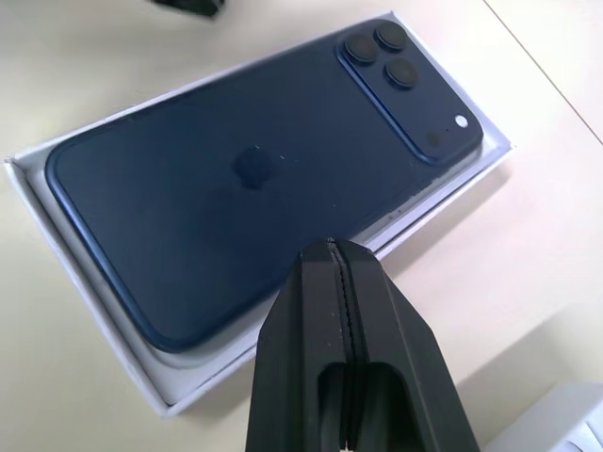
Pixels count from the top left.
The range from the camera to point [106, 135] is 5 in.
distance from point [471, 329] to point [180, 410] is roughly 5 in
A straight line from point [114, 186] to point [199, 350] would be 2 in long.
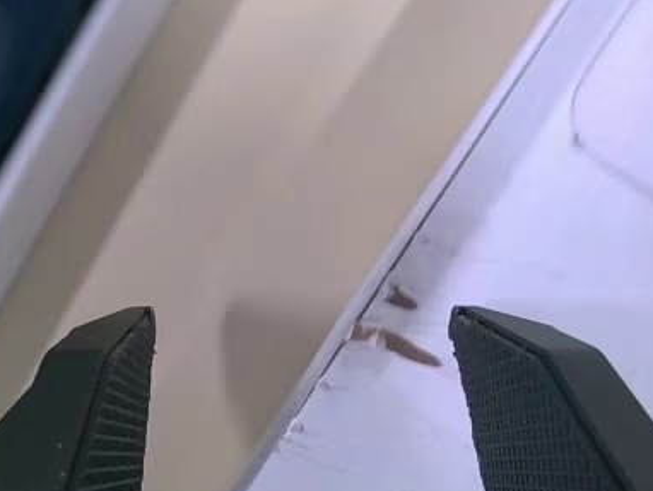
The range from the camera to point [14, 202] is 4 in.
distance from point [411, 354] to point [530, 120] is roughly 2 in
A straight line from point [14, 202] to point [195, 43] would be 2 in long.
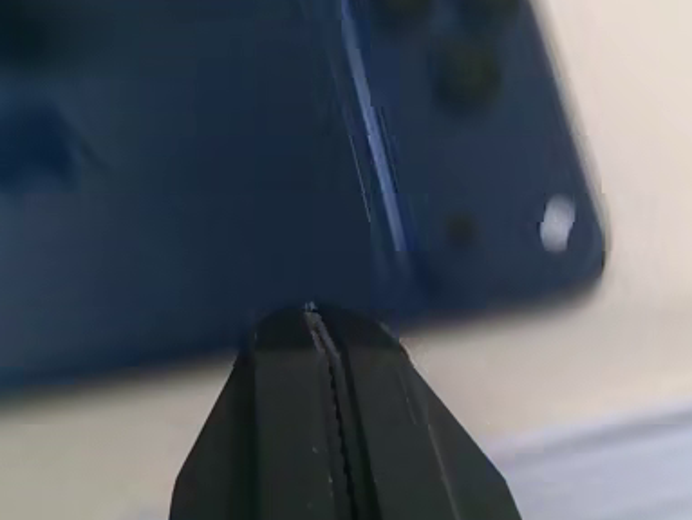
The range from the camera to point [365, 199] is 5 in.
distance from point [134, 394] to point [584, 298] is roughly 3 in
A straight line from point [365, 199] to point [127, 316] would be 2 in long.
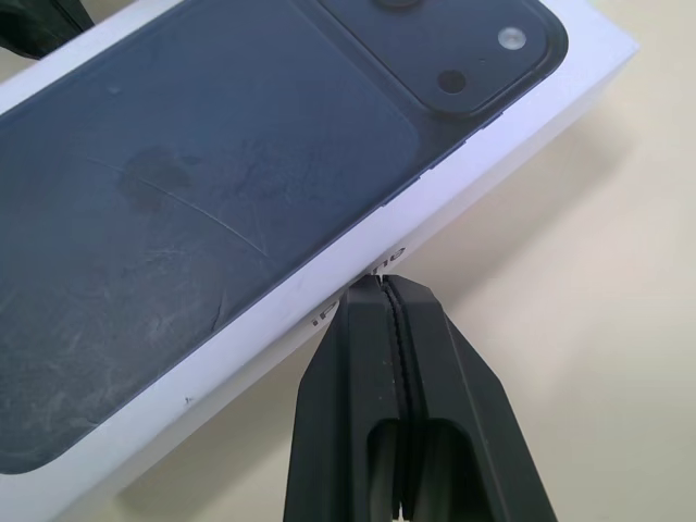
The range from the camera to point [163, 37] is 4 in.
distance from point [96, 250] to point [116, 144] is roughly 1 in
A straight line from point [361, 89] to point [163, 37] would be 2 in long.
